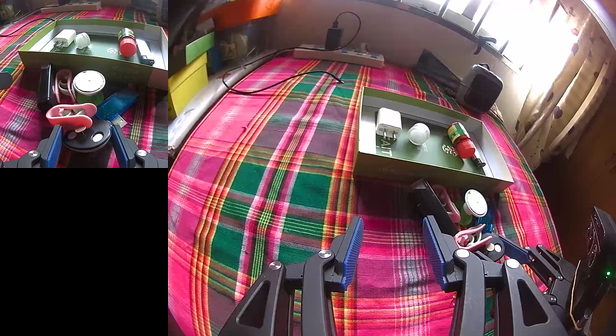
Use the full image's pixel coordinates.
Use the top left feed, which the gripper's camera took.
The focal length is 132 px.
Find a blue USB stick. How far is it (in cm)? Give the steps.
Location: (115, 104)
Opposite edges: (109, 96), (122, 112)
Size in the image = sqrt((122 - 109)^2 + (112 - 96)^2) = 21 px
True size ≈ 2.3 cm
Distance = focal length * true size / size in the image = 132 * 2.3 / 21 = 14.5 cm
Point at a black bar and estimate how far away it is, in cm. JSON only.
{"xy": [45, 86], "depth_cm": 14.5}
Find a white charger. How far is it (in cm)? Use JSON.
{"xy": [65, 37], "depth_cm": 22.8}
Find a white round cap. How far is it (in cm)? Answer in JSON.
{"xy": [82, 40], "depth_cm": 21.5}
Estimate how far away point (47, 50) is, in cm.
24.0
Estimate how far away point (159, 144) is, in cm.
11.5
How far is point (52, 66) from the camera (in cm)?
17.1
